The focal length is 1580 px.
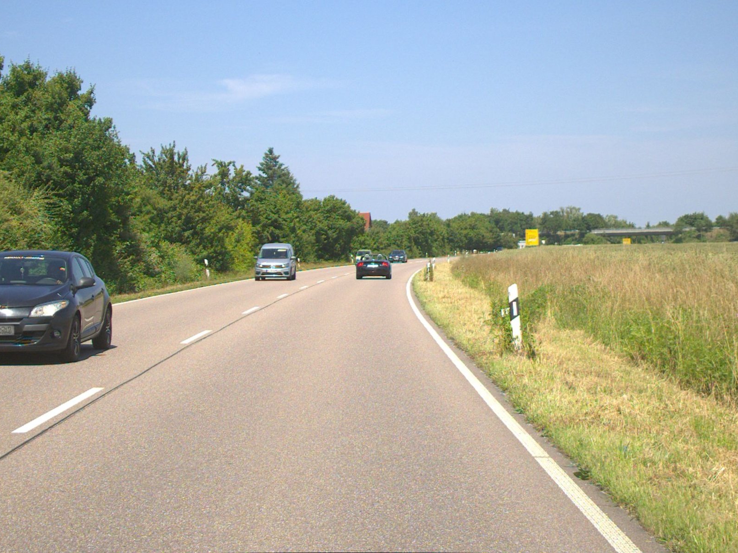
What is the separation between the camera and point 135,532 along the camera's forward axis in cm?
836

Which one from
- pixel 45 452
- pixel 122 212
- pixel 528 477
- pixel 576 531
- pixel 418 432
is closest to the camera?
pixel 576 531

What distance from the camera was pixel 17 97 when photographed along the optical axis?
52.3m

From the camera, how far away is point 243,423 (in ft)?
44.0

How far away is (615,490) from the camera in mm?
9756

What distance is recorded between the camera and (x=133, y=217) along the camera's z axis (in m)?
64.1

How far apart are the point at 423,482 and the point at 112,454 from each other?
2.60 m

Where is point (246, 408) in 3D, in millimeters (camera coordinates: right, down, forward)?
(-1139, 1212, 14643)

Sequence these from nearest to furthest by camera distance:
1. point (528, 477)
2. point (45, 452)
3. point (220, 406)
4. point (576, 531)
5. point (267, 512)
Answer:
point (576, 531) → point (267, 512) → point (528, 477) → point (45, 452) → point (220, 406)

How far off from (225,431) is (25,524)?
173 inches

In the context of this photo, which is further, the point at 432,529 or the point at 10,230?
the point at 10,230

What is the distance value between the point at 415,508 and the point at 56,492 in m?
2.26

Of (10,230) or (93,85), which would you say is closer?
(10,230)

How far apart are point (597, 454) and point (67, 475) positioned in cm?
362

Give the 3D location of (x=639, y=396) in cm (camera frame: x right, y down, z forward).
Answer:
(264, 116, 1542)

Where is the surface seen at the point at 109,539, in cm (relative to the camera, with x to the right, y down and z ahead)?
(-135, 136, 817)

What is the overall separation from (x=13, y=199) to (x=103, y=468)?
3697 cm

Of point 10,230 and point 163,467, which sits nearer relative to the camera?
point 163,467

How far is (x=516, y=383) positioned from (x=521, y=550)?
8.91m

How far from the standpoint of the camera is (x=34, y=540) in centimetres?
816

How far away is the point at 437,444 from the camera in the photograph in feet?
39.9

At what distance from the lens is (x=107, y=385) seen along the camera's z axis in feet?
55.0

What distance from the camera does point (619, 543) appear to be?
8124 millimetres
